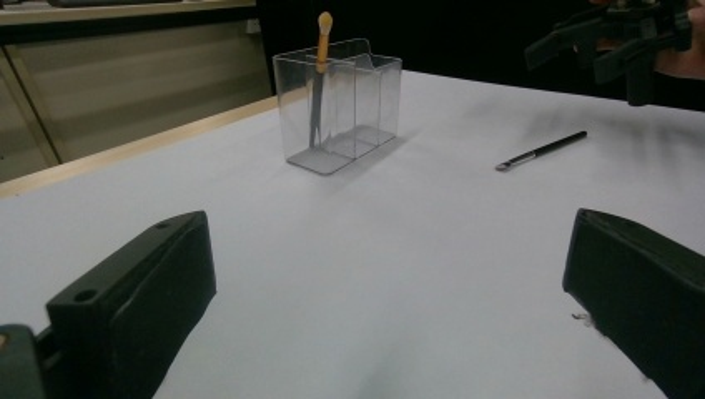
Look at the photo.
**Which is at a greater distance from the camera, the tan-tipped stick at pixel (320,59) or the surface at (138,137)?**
surface at (138,137)

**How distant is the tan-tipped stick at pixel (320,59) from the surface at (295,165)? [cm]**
10.4

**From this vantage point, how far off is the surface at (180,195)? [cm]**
31.1

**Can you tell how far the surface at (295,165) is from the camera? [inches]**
14.1

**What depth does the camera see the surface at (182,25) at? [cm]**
122.6

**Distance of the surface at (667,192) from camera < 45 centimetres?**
yes

